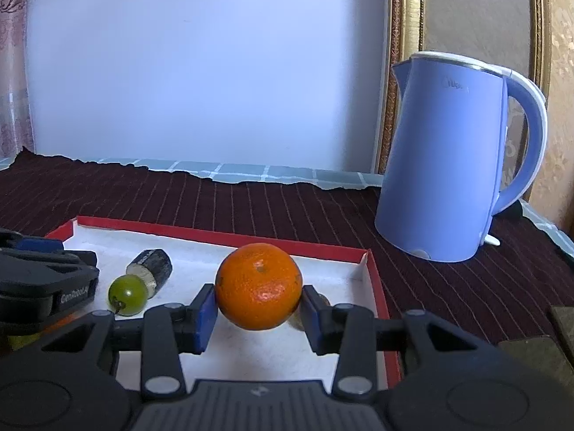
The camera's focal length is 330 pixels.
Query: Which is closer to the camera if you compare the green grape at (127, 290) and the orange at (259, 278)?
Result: orange
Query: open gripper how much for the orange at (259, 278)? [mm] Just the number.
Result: 36
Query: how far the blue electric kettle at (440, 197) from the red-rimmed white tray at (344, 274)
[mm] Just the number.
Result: 142
